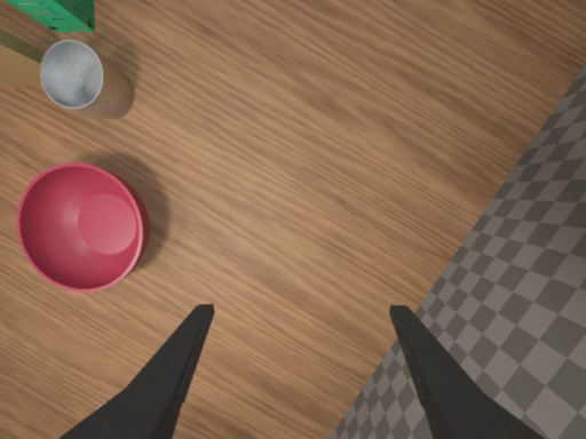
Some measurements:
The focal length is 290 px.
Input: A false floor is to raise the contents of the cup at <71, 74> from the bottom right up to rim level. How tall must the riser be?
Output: Around 0.05 m.
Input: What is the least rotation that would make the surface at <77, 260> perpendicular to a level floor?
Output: Around 50 degrees.
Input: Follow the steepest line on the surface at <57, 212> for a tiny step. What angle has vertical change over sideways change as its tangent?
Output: Around 41 degrees.
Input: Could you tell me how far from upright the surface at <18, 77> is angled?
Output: Around 0 degrees.
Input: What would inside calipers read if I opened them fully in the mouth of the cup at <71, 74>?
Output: Around 0.06 m.
